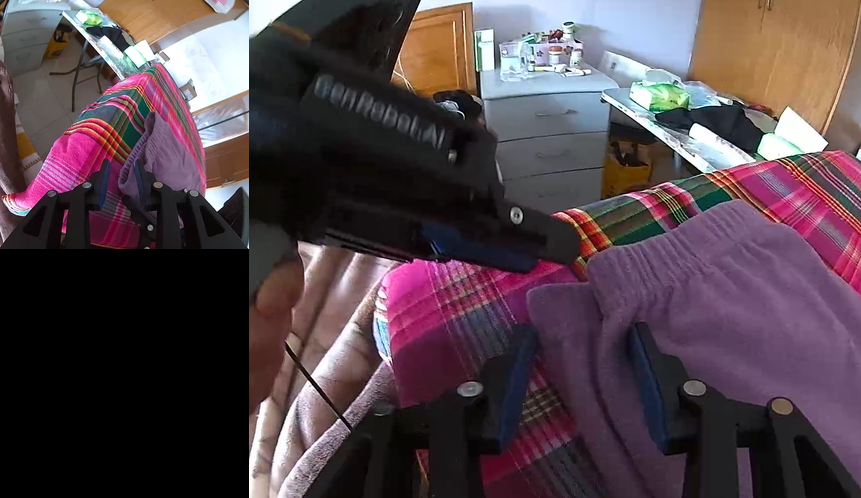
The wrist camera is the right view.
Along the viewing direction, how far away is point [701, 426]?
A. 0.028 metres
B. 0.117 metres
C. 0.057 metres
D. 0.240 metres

C

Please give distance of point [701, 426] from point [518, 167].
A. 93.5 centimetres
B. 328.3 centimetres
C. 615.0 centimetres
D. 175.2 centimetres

A

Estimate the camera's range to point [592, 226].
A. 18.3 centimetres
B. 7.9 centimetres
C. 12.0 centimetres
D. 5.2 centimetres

A

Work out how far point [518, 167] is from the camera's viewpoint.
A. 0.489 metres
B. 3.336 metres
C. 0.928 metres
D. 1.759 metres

C

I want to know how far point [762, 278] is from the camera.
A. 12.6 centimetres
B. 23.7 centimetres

A

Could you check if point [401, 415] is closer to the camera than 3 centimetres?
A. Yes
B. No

B

